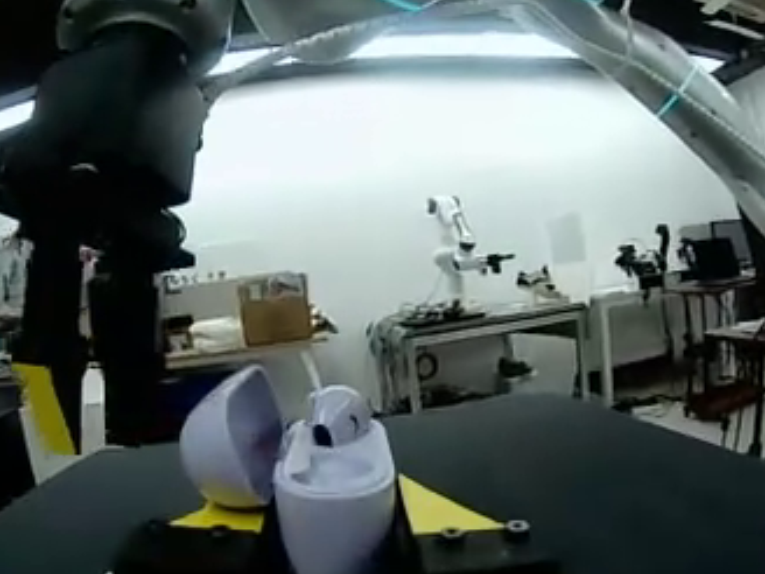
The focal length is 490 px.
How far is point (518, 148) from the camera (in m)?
3.216
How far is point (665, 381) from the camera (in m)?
3.068
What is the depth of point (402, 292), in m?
3.112
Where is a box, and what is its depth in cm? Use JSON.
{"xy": [271, 302], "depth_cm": 244.0}
